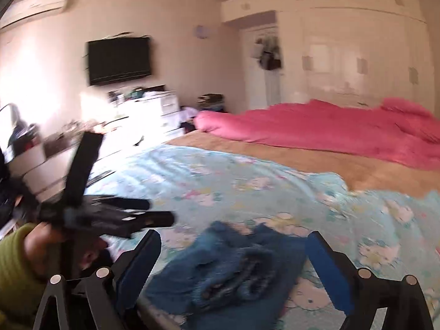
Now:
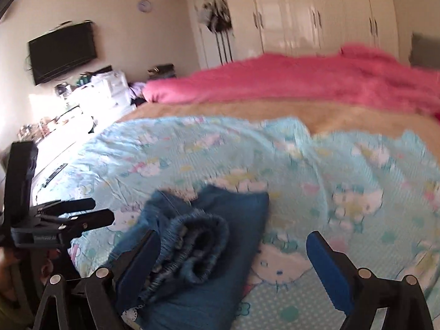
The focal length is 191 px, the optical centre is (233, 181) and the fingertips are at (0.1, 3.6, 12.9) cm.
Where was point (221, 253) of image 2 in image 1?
[271, 280]
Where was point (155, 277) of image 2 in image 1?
[216, 291]
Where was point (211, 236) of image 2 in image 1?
[264, 266]
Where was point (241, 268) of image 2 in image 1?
[283, 293]
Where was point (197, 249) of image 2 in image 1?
[253, 274]
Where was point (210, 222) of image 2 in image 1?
[265, 255]
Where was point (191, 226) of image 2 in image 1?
[251, 256]
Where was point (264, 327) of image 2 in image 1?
out of view
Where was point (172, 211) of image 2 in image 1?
[230, 241]
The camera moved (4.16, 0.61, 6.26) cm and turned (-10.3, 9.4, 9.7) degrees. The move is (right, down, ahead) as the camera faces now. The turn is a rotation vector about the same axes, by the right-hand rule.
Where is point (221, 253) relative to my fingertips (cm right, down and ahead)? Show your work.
Match in image 1: (271, 280)
Lens distortion: too large to triangulate
Depth ≈ 21.7 cm
Right of the camera ≈ -1.4 cm
Down from the camera ≈ 8.7 cm
Offset = (right, down, depth) - fingertips = (-1.4, 8.7, 21.7) - (0.1, 3.6, 12.9) = (-1.5, 5.1, 8.8) cm
Is that point where the fingertips would close? no
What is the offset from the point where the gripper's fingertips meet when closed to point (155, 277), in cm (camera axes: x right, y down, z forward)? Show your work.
Match in image 1: (216, 291)
Lens distortion: too large to triangulate
Depth ≈ 16.6 cm
Right of the camera ≈ -8.0 cm
Down from the camera ≈ 9.9 cm
Offset = (right, down, depth) - fingertips = (-8.0, 9.9, 16.6) - (0.1, 3.6, 12.9) = (-8.1, 6.3, 3.7) cm
Is that point where the fingertips would close? no
